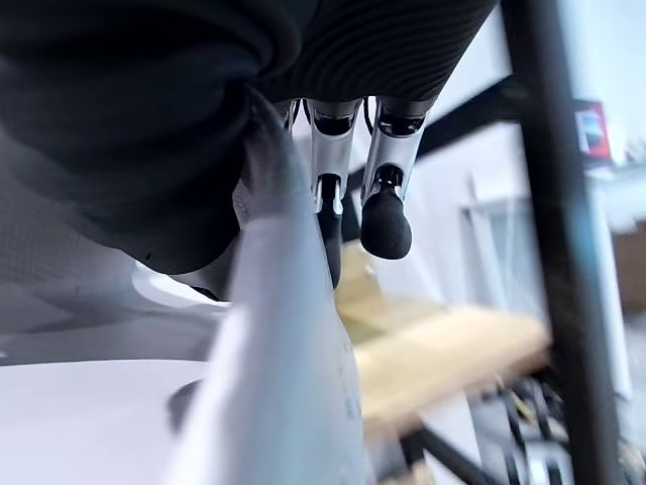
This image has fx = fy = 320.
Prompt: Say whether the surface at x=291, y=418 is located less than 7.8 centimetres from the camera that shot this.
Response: Yes

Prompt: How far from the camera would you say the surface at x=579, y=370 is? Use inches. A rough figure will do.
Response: I'd say 6 inches.

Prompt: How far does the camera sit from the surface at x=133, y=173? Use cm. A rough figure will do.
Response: Roughly 6 centimetres.

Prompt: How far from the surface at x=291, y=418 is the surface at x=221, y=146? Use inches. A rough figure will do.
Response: roughly 2 inches

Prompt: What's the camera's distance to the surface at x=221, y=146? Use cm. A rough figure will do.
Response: Approximately 7 centimetres.

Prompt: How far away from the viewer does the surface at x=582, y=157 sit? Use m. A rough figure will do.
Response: Estimated at 0.17 metres.

